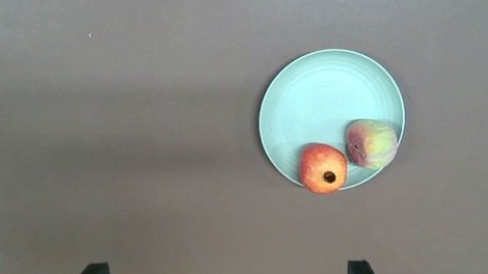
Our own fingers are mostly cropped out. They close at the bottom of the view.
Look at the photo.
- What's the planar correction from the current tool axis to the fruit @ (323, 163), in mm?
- 114 millimetres right / 49 millimetres down
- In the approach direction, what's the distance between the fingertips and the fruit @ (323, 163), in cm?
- around 42.2 centimetres
